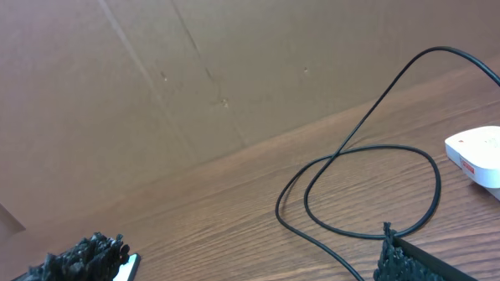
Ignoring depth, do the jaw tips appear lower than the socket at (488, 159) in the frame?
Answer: Yes.
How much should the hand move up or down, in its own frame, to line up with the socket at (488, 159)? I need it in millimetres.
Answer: In the gripper's frame, the vertical correction needed to align with the socket at (488, 159) is 40 millimetres down.
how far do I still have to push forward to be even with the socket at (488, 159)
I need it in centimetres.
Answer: Along the gripper's pointing direction, the socket at (488, 159) lies ahead of the fingertips by 15.2 centimetres.
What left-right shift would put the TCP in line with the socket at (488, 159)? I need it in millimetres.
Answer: The lateral shift required before the jaws line up with the socket at (488, 159) is 218 millimetres to the right.
